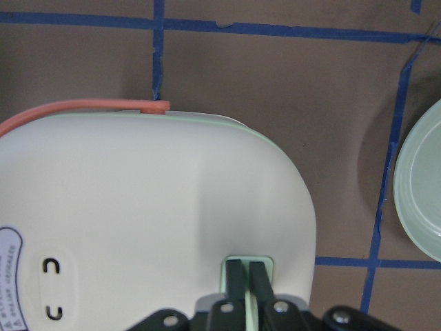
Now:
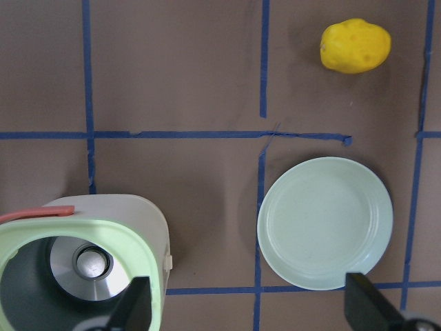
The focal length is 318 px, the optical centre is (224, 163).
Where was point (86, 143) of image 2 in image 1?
[152, 37]
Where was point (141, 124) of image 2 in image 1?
[235, 11]
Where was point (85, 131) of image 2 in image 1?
[151, 18]
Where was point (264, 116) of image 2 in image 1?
[417, 11]
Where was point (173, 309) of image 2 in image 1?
hidden
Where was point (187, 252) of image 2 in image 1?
hidden
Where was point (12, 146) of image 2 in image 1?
[45, 36]
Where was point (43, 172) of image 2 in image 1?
[87, 77]
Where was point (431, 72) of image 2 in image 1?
out of view
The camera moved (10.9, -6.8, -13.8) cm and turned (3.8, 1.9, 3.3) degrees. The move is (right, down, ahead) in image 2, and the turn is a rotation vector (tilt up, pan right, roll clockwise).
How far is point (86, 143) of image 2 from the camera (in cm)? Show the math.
In image 1: (152, 37)
Lens distortion: small
With the camera's turn undone = (152, 37) rotated by (-3.8, -1.9, -3.3) degrees = (136, 64)
Shift in y = 64 - 143 = -79 px
Pixels from centre = 64 - 163 = -99 px
Depth = (focal length * move down - pixels from centre * move ahead) / shift = (318 * (-6.8) - (-99) * (-13.8)) / (-79) = (-2162.4 - 1366.2) / (-79) = -3528.6 / (-79) = 44.7 cm
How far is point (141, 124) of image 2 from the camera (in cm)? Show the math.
In image 1: (235, 11)
Lens distortion: small
With the camera's turn undone = (235, 11) rotated by (-3.8, -1.9, -3.3) degrees = (216, 36)
Shift in y = 36 - 124 = -88 px
Pixels from centre = 36 - 163 = -127 px
Depth = (focal length * move down - pixels from centre * move ahead) / shift = (318 * (-6.8) - (-127) * (-13.8)) / (-88) = (-2162.4 - 1752.6) / (-88) = -3915 / (-88) = 44.5 cm
